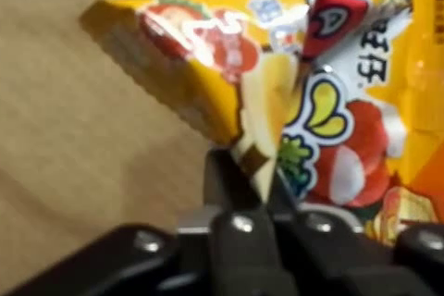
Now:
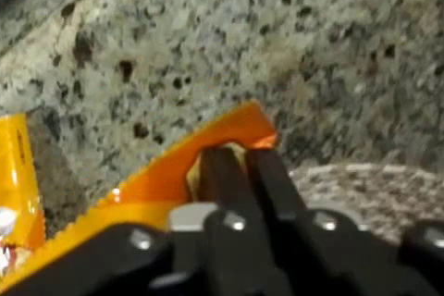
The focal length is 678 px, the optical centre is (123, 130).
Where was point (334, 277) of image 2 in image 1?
on the gripper
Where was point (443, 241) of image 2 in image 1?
on the gripper
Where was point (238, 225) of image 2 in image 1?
on the gripper
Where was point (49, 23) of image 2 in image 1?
out of view
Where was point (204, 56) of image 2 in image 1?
out of view
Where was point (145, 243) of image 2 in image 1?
on the gripper
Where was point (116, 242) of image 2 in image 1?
on the gripper
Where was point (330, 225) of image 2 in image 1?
on the gripper
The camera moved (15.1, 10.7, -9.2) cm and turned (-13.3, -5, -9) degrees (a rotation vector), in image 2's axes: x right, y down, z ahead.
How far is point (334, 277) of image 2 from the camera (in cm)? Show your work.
Match in image 1: it moves with the camera, so can't triangulate
Estimated depth ≈ 11.2 cm
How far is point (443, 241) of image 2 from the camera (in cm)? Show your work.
Match in image 1: it moves with the camera, so can't triangulate
Estimated depth ≈ 12.0 cm
